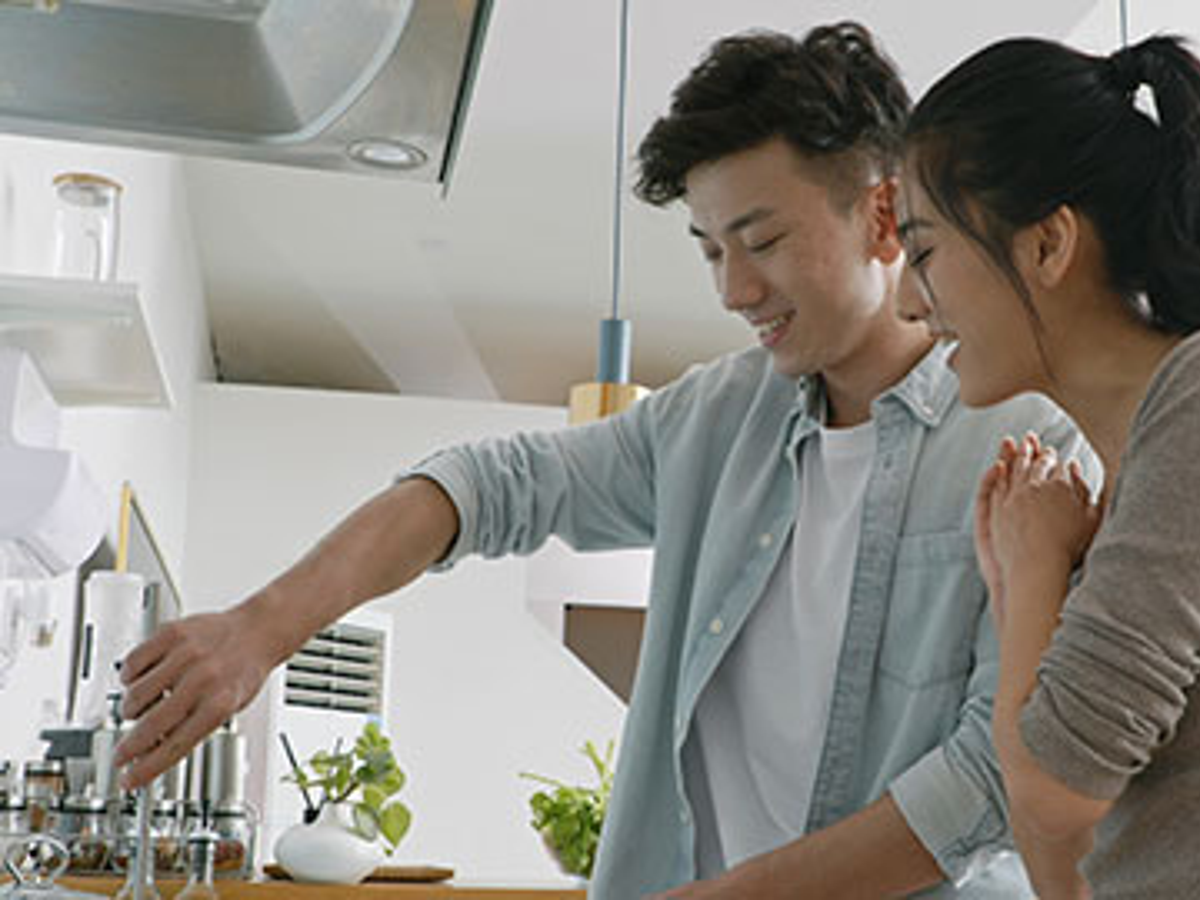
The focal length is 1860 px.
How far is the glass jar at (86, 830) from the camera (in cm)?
211.5
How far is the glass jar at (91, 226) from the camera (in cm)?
259.7
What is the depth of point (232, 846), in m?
2.541
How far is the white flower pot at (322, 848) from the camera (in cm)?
272.1
